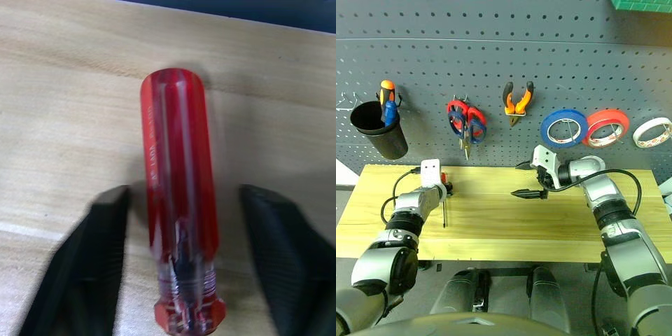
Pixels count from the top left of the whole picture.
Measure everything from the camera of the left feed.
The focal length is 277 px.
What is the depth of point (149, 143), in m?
0.10
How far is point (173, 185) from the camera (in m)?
0.09
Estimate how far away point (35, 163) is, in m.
0.11
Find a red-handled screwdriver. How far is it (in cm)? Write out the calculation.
Position in the image: (180, 182)
Edges: (147, 205), (215, 199)
Apparent size = √((215 − 147)² + (205 − 199)²) = 68 px
Real size ≈ 2.4 cm
Depth = focal length × real size / apparent size = 277 × 2.4 / 68 = 9.8 cm
